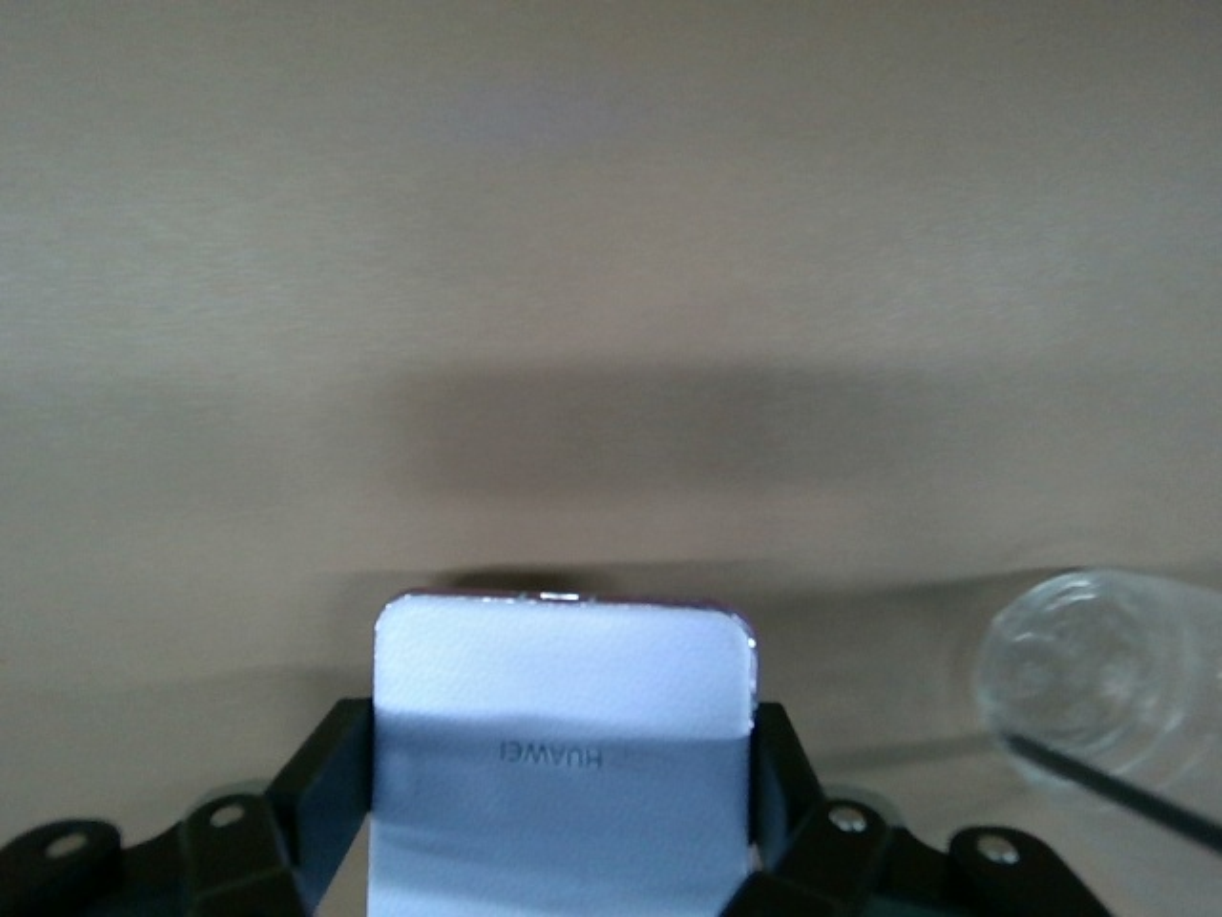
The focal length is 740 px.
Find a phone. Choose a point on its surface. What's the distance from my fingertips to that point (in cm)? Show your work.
Where the fingertips would meet: pixel (567, 730), depth ≈ 16.4 cm
Phone: pixel (562, 736), depth ≈ 13.7 cm
Ahead = object depth - fingertip depth = 13.7 - 16.4 = -2.7 cm
Right of the fingertips ≈ 0.1 cm
Down from the fingertips ≈ -0.9 cm
Distance = sqrt(ahead^2 + right^2 + down^2) = sqrt((-2.7)^2 + 0.1^2 + (-0.9)^2) = 2.8 cm
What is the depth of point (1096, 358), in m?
0.194
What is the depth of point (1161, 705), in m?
0.213
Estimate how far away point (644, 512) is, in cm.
18.2
